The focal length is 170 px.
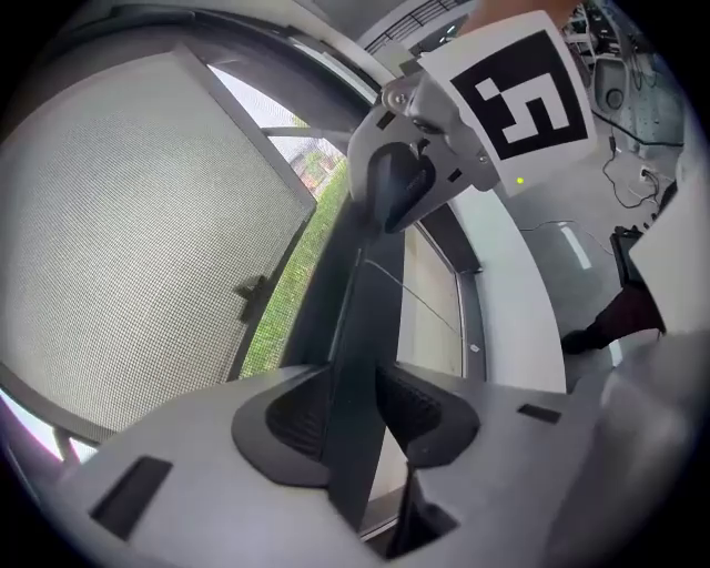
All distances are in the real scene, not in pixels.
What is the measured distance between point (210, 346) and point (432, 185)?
0.446 meters

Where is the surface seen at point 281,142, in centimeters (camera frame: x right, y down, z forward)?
(-21.4, -41.7, 39.3)

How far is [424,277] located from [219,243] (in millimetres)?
677

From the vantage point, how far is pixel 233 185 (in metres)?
0.340

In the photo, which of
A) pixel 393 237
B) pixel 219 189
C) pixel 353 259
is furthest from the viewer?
pixel 219 189

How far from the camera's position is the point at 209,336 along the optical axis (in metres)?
0.273

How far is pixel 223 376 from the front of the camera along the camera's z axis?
273 mm

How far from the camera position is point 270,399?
0.163ft

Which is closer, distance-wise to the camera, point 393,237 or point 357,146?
point 357,146

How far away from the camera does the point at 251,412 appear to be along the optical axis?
4.2 cm

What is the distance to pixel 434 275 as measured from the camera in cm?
67.1

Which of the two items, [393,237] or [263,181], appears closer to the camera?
[393,237]

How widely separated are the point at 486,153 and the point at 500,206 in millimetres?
1088

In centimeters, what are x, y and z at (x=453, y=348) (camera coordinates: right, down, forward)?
(42.1, 28.3, 61.4)

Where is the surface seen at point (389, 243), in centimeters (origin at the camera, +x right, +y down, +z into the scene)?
(4.2, -4.3, 18.4)

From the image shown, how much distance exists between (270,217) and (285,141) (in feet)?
0.791

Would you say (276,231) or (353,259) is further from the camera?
(276,231)

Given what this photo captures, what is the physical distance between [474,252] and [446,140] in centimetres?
71.9

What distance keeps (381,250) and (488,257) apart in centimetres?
84.4

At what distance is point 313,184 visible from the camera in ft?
1.701

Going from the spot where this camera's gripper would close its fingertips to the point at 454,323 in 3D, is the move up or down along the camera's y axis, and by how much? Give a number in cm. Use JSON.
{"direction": "down", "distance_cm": 12.9}

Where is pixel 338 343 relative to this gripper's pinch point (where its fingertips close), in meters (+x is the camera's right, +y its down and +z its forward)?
(-0.018, -0.011, 0.002)

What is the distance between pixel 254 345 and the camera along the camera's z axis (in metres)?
0.328

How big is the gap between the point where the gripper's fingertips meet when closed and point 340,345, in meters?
0.019

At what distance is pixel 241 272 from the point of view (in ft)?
1.152

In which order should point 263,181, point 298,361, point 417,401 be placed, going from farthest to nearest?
point 263,181 → point 298,361 → point 417,401

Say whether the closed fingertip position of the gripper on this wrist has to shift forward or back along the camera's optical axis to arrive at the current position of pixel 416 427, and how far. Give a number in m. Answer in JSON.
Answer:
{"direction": "back", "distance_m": 0.050}
